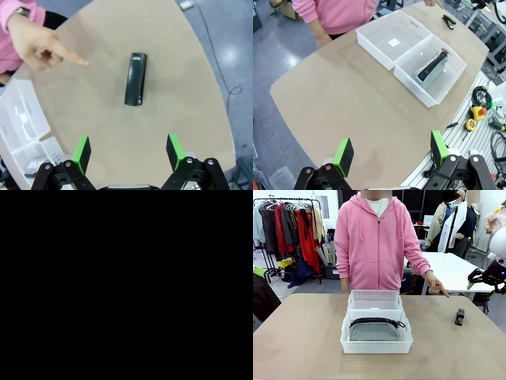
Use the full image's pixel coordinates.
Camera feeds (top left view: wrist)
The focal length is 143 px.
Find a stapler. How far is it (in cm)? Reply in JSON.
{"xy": [135, 79], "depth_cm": 28.5}
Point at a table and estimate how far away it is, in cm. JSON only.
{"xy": [185, 98], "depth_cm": 31.1}
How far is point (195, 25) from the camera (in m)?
1.068
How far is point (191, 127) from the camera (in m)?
0.317
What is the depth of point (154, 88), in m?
0.326
